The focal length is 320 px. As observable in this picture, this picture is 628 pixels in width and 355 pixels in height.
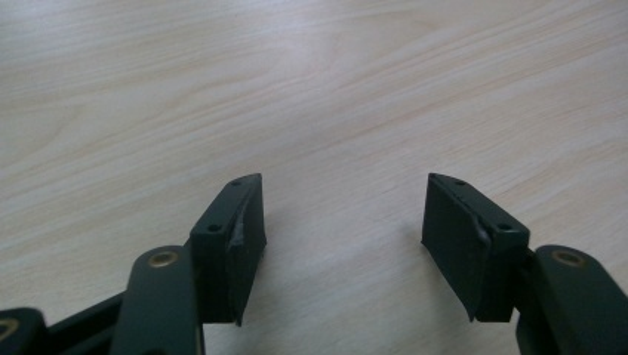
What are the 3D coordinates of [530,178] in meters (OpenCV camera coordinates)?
(0.088, 0.000, 0.130)

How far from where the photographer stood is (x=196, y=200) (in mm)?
122

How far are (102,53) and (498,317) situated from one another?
0.199 metres

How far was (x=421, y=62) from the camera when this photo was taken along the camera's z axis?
0.536ft

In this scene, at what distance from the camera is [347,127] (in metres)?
0.141

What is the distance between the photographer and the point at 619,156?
0.136m

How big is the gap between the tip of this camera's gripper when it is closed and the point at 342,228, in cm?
1.2

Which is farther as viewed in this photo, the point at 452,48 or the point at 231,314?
the point at 452,48

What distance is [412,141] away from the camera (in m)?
0.138

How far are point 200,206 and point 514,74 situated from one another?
0.161 m

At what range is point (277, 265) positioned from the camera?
11.0 cm

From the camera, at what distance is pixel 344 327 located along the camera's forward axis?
10.0 cm

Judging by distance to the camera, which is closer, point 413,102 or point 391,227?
point 391,227

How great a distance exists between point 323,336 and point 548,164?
0.115m

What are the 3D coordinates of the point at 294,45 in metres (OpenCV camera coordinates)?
(-0.011, -0.070, 0.169)

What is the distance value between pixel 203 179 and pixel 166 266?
67 mm

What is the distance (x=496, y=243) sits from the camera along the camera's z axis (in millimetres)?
67

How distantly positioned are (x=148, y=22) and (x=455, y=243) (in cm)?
18.9

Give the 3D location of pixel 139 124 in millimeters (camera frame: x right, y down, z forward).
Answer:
(-76, -23, 140)

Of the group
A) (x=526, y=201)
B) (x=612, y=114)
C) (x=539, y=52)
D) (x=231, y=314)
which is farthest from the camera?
(x=539, y=52)

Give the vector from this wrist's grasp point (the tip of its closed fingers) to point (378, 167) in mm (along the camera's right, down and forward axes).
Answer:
(16, -11, 17)

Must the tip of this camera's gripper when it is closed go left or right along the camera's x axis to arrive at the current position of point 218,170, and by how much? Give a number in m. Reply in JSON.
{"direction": "left", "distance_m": 0.048}

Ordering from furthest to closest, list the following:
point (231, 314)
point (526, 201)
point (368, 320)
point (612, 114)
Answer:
point (612, 114) > point (526, 201) > point (368, 320) > point (231, 314)

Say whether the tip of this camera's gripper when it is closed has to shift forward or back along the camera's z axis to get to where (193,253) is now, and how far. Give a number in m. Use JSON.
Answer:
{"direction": "back", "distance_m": 0.046}

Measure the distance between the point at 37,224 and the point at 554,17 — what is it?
0.274m

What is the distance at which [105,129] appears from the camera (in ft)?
0.454

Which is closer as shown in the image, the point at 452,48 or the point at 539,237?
the point at 539,237
